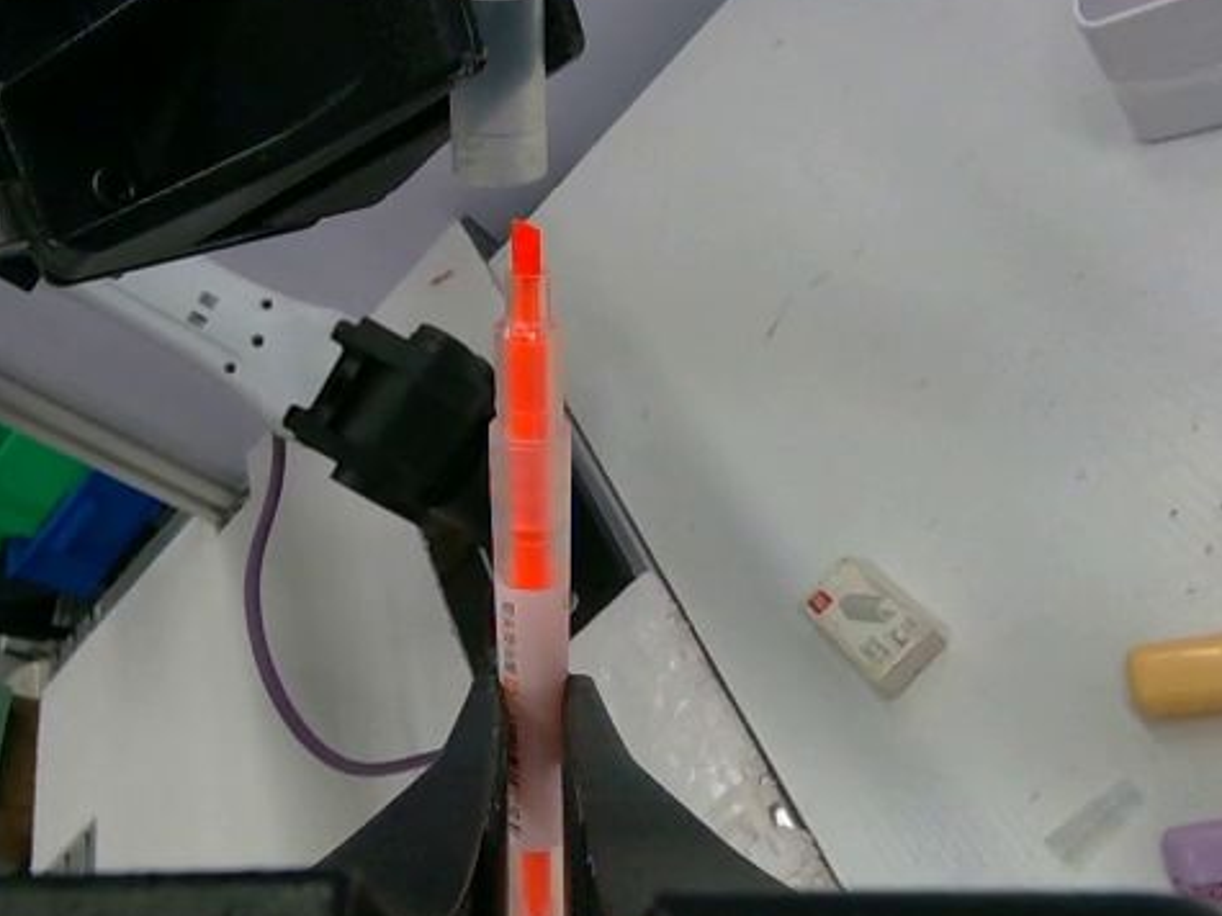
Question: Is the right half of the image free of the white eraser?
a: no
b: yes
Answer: a

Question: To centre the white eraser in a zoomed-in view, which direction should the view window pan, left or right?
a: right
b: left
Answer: a

